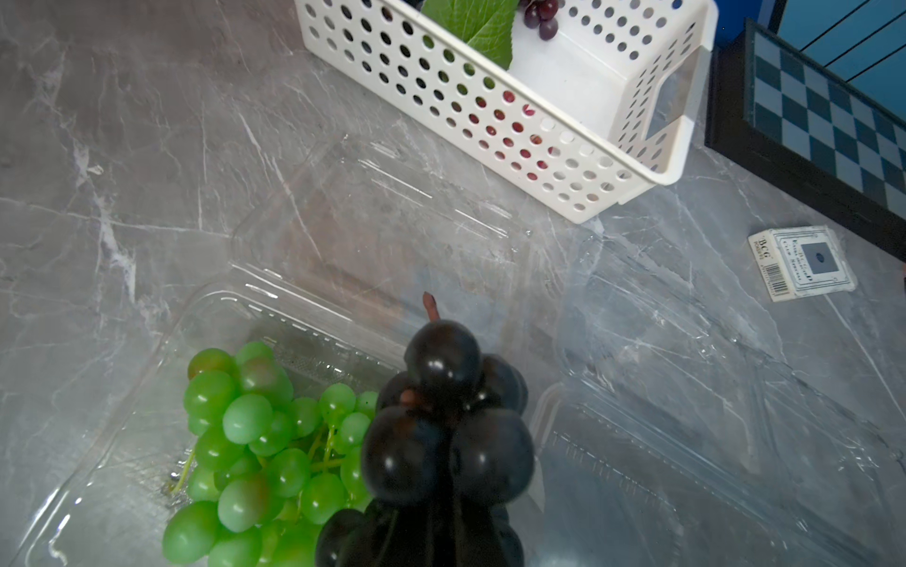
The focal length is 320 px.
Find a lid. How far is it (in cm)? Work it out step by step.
Location: (369, 233)
Opposite edges: (272, 198), (512, 311)
Size in pixels = √((512 - 272)² + (311 - 198)²) = 265 px
True size ≈ 19.2 cm
Depth = focal length · true size / size in pixels = 320 · 19.2 / 265 = 23.2 cm
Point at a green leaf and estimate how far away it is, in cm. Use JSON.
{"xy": [476, 20], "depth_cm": 21.3}
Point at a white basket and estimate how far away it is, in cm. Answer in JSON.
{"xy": [621, 67], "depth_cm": 33.6}
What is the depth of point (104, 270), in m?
0.190
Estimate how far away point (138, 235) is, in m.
0.199
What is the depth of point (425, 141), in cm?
26.8
